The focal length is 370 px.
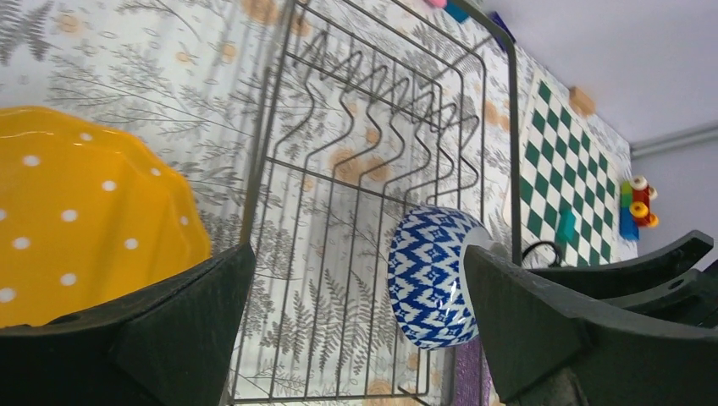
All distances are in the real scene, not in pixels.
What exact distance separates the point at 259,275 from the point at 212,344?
21.1 cm

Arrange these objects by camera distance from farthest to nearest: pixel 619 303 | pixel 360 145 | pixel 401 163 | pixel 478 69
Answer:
pixel 478 69
pixel 401 163
pixel 360 145
pixel 619 303

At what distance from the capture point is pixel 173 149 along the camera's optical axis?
0.29 m

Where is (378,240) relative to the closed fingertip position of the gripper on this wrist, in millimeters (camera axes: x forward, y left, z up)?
(244, -21, -18)

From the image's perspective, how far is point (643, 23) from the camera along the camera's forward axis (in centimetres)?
56.8

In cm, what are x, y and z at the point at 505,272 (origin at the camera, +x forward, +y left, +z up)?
(10.8, -4.3, -2.0)

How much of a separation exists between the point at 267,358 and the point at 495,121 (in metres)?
0.46

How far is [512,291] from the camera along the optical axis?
100 mm

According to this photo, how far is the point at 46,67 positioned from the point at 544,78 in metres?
0.72

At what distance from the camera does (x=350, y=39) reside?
423 millimetres

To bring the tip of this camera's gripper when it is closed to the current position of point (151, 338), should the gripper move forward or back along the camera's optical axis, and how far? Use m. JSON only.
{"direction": "back", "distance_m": 0.071}

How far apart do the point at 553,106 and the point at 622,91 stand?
0.555 feet

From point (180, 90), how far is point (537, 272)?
0.32m

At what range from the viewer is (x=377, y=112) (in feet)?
1.40

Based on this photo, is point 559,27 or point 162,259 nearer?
point 162,259

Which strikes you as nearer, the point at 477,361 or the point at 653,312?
the point at 653,312

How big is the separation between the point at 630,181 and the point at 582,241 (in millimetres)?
250

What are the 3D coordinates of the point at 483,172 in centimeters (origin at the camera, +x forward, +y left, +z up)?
(51.8, -17.4, 4.8)

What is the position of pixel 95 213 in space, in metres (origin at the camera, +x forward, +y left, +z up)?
(0.250, 0.184, -0.005)

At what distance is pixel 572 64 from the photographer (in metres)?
0.67

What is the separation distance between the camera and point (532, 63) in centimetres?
65.7

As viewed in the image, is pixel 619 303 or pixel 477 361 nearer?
pixel 619 303

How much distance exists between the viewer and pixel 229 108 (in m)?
0.33

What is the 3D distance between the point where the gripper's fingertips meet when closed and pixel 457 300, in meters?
0.12

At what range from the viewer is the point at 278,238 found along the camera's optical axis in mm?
331

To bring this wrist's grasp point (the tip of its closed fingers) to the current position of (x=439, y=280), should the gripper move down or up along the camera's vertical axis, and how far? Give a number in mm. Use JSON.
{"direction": "down", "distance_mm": 31}

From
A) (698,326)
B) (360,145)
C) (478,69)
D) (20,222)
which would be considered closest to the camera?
(698,326)
